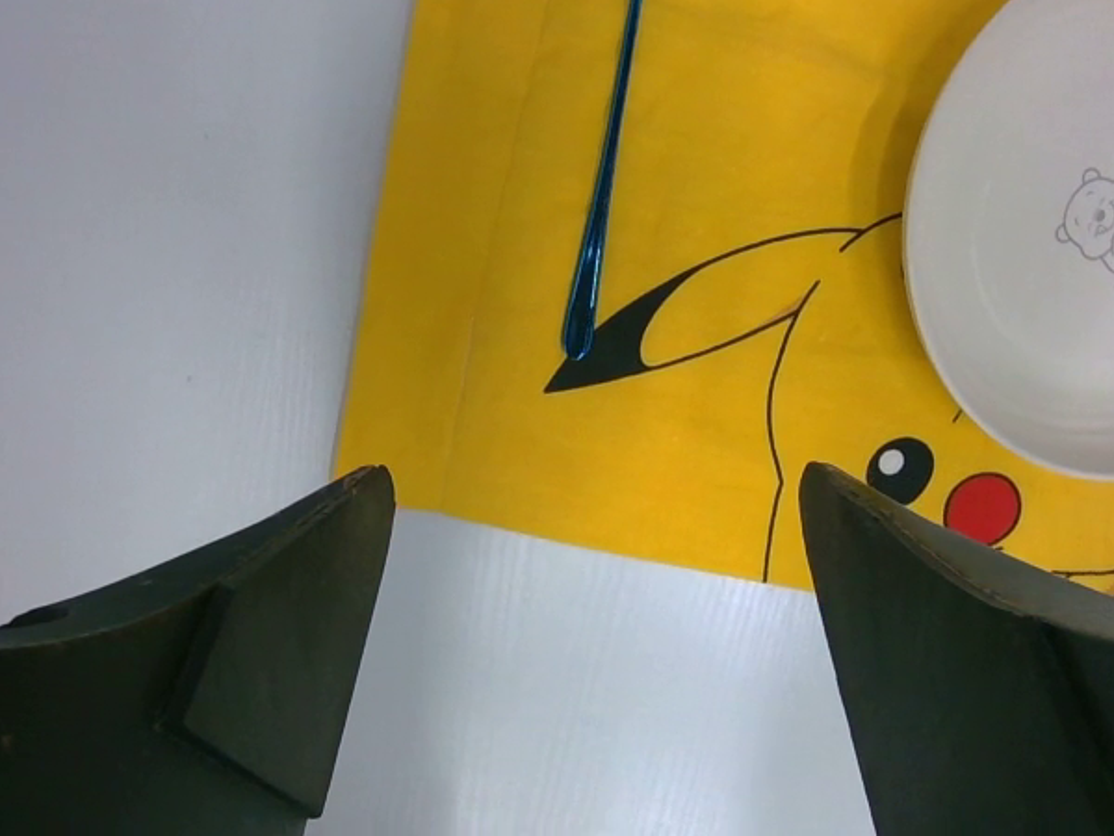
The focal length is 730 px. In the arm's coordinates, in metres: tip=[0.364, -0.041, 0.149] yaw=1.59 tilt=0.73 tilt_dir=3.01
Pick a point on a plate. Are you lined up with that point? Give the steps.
Plate: pixel (1038, 209)
Spot straight below the gripper: (554, 392)
Error right in the picture ≈ 0.188 m
Error up in the picture ≈ 0.067 m
Picture right, in the arm's axes = (cos(yaw), sin(yaw)) = (cos(1.59), sin(1.59)) = (-0.019, 1.000)
Picture up, in the arm's axes = (-sin(yaw), cos(yaw)) = (-1.000, -0.019)
Move = error right × picture right + error up × picture up = 0.188 × (-0.019, 1.000) + 0.067 × (-1.000, -0.019) = (-0.071, 0.187) m
New position = tip + move = (0.364, -0.041) + (-0.071, 0.187) = (0.293, 0.146) m
Distance to move = √((-0.071)² + 0.187²) = 0.200 m
Lined up (within 0.02 m)? 0.200 ≥ 0.02, so no
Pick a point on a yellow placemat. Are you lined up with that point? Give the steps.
Yellow placemat: pixel (758, 352)
Spot straight below the gripper: (554, 392)
Error right in the picture ≈ 0.079 m
Error up in the picture ≈ 0.013 m
Picture right, in the arm's axes = (cos(yaw), sin(yaw)) = (cos(1.59), sin(1.59)) = (-0.019, 1.000)
Picture up, in the arm's axes = (-sin(yaw), cos(yaw)) = (-1.000, -0.019)
Move = error right × picture right + error up × picture up = 0.079 × (-0.019, 1.000) + 0.013 × (-1.000, -0.019) = (-0.015, 0.079) m
New position = tip + move = (0.364, -0.041) + (-0.015, 0.079) = (0.349, 0.038) m
Distance to move = √((-0.015)² + 0.079²) = 0.080 m
Lined up (within 0.02 m)? 0.080 ≥ 0.02, so no
